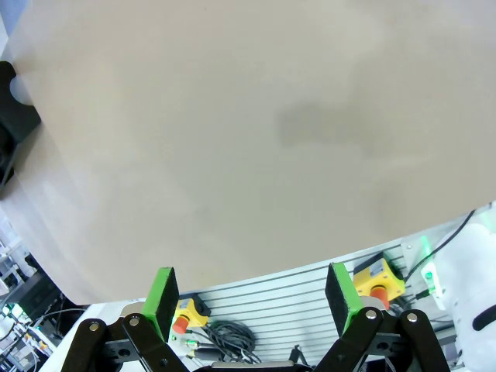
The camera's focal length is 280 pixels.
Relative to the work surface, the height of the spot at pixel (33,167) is 0 centimetres.
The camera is 29 centimetres above the work surface.
